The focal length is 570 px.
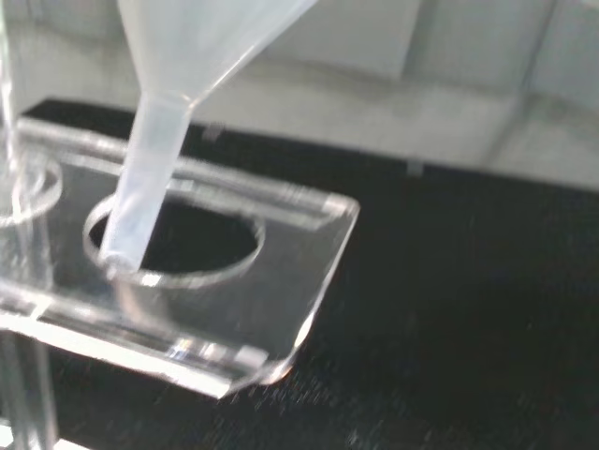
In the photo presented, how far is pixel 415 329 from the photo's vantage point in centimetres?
42.7

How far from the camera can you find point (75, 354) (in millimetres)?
363

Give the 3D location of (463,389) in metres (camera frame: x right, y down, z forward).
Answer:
(0.107, 0.108, 0.381)

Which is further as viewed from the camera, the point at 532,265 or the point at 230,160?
the point at 230,160

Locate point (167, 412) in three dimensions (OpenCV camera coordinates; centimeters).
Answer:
(-7.8, 10.8, 33.4)

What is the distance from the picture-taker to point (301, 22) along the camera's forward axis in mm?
941

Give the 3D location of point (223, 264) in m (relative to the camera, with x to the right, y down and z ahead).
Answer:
(-0.064, 0.032, 0.463)

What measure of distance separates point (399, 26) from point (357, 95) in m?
0.140

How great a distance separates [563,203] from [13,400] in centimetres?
57.1

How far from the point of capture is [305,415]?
345 millimetres

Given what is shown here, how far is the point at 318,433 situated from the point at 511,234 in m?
0.327

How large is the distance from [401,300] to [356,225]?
0.366ft

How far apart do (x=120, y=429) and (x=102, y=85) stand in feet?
2.846

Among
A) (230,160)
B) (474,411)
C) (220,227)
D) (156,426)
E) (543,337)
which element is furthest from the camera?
(230,160)

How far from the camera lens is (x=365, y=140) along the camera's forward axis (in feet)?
3.534

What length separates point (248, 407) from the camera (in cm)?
34.4

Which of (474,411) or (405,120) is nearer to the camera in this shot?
(474,411)

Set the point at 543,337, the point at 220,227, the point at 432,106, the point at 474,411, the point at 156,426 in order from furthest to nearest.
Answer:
the point at 432,106
the point at 220,227
the point at 543,337
the point at 474,411
the point at 156,426

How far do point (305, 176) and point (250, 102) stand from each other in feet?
1.535

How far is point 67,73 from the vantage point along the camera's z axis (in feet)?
3.469

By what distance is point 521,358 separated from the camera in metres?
0.416

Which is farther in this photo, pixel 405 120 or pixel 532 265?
pixel 405 120

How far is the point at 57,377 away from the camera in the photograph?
34.6 cm
